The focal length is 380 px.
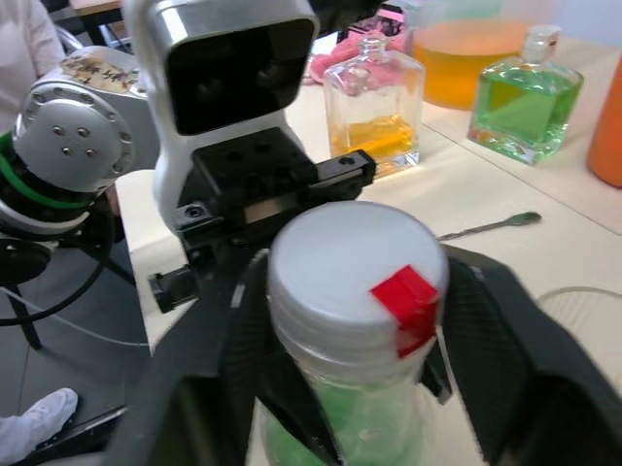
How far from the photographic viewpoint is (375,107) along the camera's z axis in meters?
0.371

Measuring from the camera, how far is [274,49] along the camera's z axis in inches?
4.21

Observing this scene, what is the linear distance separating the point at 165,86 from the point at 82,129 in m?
0.110

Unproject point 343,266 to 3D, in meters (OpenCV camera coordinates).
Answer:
(0.007, 0.008, 0.081)

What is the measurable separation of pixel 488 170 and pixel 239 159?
35.4cm

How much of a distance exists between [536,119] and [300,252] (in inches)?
15.43

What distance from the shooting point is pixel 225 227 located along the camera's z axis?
125 mm

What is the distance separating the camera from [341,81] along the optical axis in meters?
0.358

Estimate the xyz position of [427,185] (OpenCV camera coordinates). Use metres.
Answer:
(0.125, -0.046, 0.399)

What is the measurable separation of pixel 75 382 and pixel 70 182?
1.121 m

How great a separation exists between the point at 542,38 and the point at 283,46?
0.366 m

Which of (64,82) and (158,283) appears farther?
(64,82)

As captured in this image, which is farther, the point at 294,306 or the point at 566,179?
the point at 566,179

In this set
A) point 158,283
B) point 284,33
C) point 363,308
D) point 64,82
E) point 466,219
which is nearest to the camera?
point 363,308

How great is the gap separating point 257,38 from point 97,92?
115 mm

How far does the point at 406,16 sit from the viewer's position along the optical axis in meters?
0.539

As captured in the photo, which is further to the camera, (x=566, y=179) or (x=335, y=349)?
(x=566, y=179)

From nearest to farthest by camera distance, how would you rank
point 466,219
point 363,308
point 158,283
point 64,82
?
point 363,308 → point 158,283 → point 64,82 → point 466,219

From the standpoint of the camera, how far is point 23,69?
0.851 m

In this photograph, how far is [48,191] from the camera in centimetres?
20.5

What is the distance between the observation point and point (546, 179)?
1.266ft

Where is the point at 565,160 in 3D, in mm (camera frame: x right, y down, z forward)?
(278, -75, 406)

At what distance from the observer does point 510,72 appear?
0.386m
